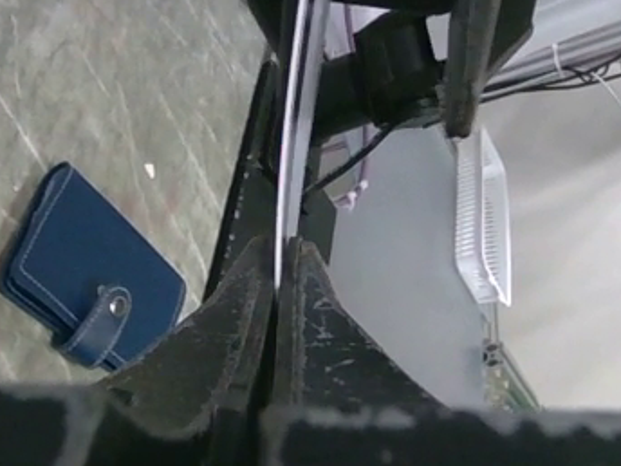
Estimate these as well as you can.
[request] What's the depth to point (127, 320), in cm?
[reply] 40.4 centimetres.
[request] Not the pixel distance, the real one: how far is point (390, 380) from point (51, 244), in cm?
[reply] 31.7 centimetres.
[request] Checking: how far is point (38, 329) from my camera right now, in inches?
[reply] 14.7 inches.
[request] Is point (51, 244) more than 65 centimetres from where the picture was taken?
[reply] Nope.
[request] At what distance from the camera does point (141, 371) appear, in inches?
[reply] 3.4 inches.
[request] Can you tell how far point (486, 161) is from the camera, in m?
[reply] 1.118 metres.
